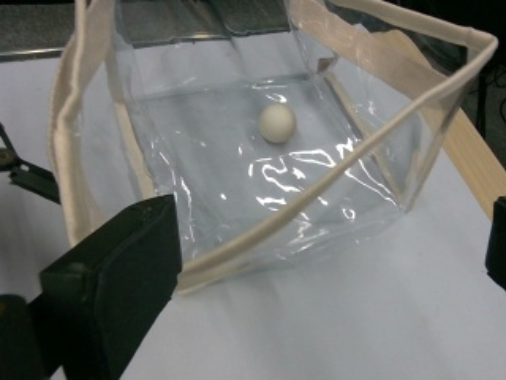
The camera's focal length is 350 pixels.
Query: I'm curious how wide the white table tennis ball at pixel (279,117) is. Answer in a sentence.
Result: To fit around the white table tennis ball at pixel (279,117), the fingers should spread 3.7 cm.
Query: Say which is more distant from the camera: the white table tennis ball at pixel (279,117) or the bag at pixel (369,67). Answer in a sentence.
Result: Between the bag at pixel (369,67) and the white table tennis ball at pixel (279,117), the one that lies farther from the camera is the white table tennis ball.
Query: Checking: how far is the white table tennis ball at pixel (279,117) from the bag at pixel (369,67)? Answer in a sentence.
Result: The actual distance between the white table tennis ball at pixel (279,117) and the bag at pixel (369,67) is close to 11.9 cm.
